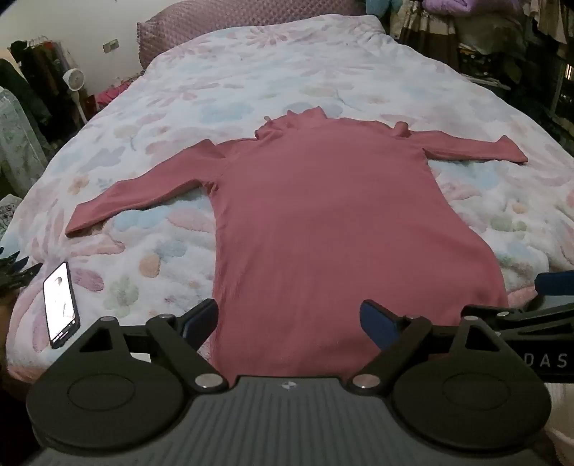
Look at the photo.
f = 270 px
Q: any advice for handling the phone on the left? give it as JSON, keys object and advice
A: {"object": "phone", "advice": "grip lightly by the long edges and avoid pressing on the screen"}
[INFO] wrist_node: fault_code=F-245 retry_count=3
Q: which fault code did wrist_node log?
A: The wrist_node logged fault code F-245.
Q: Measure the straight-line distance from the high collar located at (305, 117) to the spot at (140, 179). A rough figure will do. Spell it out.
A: Forty centimetres.
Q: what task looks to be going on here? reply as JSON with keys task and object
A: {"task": "probably folding or smoothing out clothing", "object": "dusty pink long-sleeved top"}
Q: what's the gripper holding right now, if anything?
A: nothing, jaws are open
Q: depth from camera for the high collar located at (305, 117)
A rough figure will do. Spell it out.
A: Fifty-nine centimetres.
